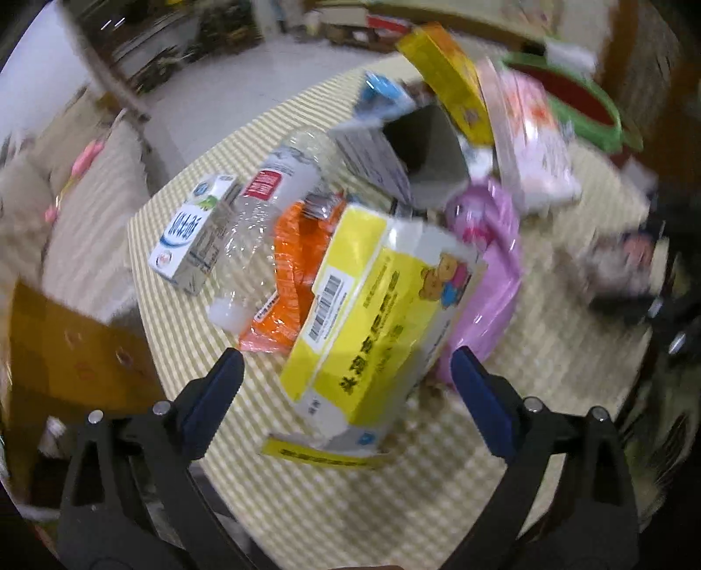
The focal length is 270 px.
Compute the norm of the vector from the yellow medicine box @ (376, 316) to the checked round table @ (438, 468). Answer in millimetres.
120 millimetres
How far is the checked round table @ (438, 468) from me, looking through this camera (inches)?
5.5 inches
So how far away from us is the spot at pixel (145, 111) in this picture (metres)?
1.722 metres
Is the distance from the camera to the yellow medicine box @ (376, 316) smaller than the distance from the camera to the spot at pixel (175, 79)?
yes
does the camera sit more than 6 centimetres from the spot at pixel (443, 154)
yes
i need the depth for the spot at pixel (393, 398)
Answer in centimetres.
12.9 centimetres
